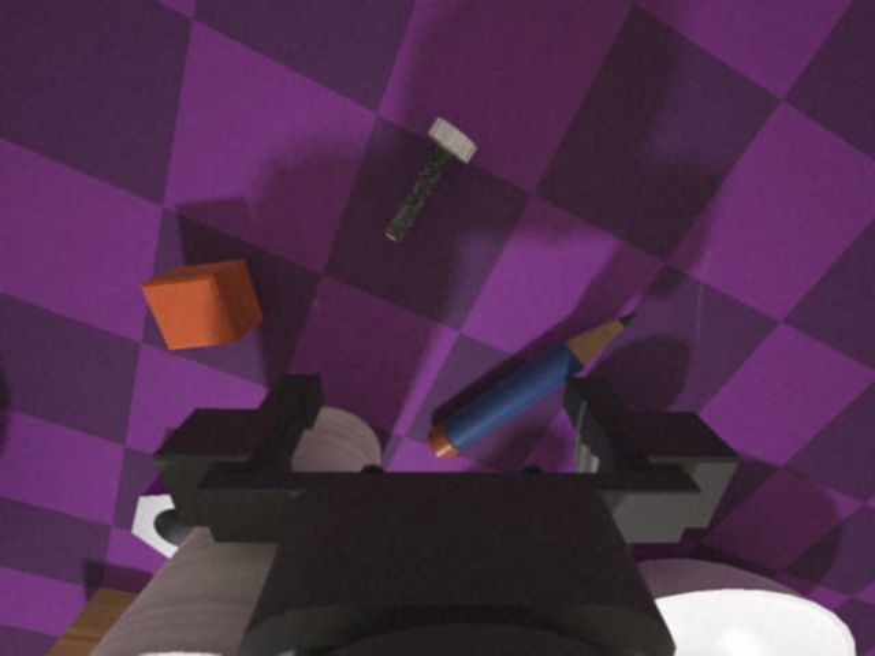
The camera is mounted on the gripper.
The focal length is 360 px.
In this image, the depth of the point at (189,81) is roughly 10.7 cm.
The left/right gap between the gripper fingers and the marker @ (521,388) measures 2.9 cm right.
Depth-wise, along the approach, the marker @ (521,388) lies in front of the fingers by 0.6 cm.
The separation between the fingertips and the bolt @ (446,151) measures 7.7 cm.
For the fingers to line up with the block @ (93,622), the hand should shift 17.7 cm left.
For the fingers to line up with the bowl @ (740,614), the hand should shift 16.2 cm right.
